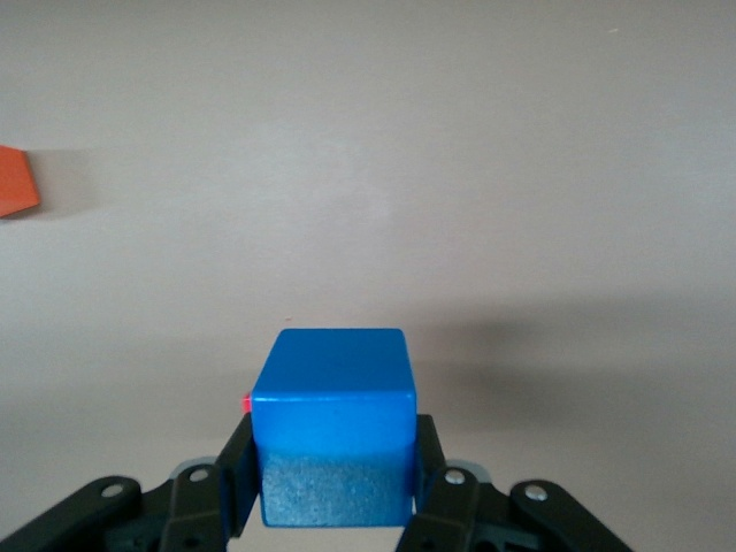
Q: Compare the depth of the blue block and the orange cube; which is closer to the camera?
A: blue block
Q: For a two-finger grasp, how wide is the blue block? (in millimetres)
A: 49
